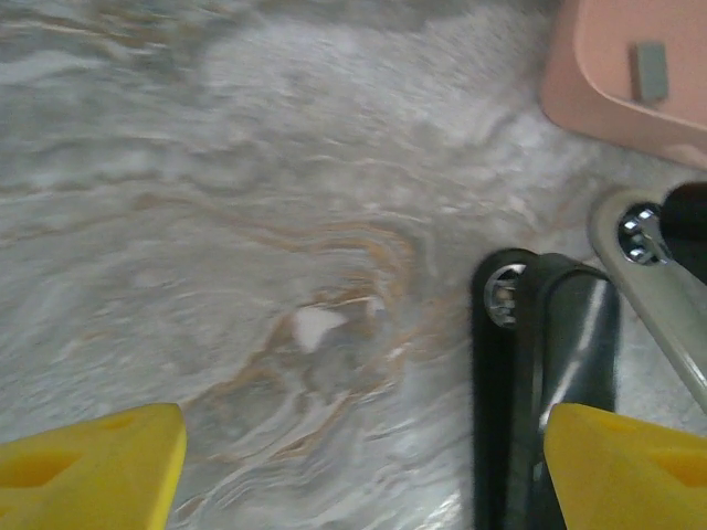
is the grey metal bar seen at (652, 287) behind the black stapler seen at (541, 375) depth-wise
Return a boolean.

True

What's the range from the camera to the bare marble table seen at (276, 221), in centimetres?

18.9 centimetres.

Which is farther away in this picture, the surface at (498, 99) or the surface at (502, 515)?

The surface at (498, 99).

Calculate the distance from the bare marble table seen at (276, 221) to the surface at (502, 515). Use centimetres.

15.1 centimetres.

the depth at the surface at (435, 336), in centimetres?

19.0 centimetres.

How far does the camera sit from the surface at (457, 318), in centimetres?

19.1 centimetres.

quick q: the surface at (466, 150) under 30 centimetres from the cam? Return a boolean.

True

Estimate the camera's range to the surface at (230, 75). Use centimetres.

19.1 centimetres.

